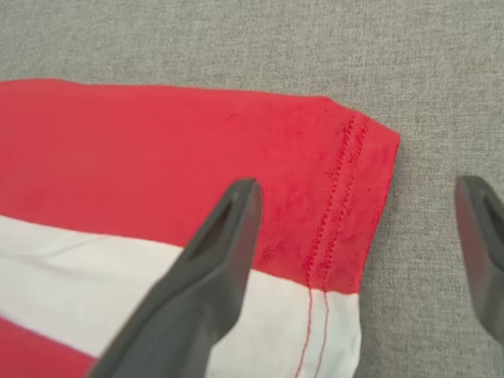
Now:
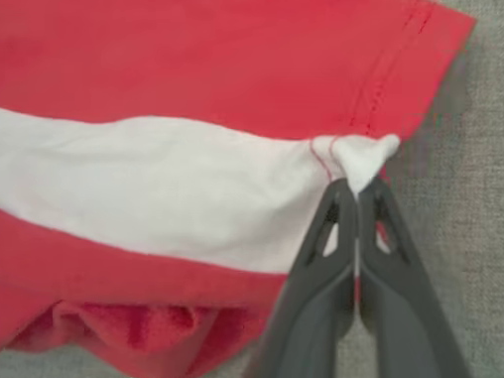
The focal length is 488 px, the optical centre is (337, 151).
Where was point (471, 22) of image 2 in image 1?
[399, 137]
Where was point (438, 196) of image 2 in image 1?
[370, 286]
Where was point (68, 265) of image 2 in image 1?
[50, 356]
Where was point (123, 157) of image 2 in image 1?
[100, 257]
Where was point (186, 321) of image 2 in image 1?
out of view
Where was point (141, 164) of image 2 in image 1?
[116, 264]
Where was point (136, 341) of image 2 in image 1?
out of view
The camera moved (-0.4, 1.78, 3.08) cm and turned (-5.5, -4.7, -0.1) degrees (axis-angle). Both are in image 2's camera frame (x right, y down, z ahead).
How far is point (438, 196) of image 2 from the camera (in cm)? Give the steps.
Same point in image 1: (370, 286)
Lens distortion: small
With the camera's turn undone = (370, 286) rotated by (5.5, 4.7, 0.1) degrees = (409, 238)
Parallax in y = 238 - 196 = 42 px
Pixels from centre = 238 - 151 = 87 px
Depth = (focal length * move down - pixels from centre * move ahead) / parallax = (488 * 1.78 - 87 * 3.08) / 42 = (868.64 - 267.96) / 42 = 600.68 / 42 = 14.3 cm
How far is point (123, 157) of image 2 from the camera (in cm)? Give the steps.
Same point in image 1: (100, 257)
Lens distortion: small
With the camera's turn undone = (100, 257) rotated by (5.5, 4.7, 0.1) degrees = (151, 206)
Parallax in y = 206 - 157 = 49 px
Pixels from centre = 206 - 151 = 55 px
Depth = (focal length * move down - pixels from centre * move ahead) / parallax = (488 * 1.78 - 55 * 3.08) / 49 = (868.64 - 169.4) / 49 = 699.24 / 49 = 14.3 cm
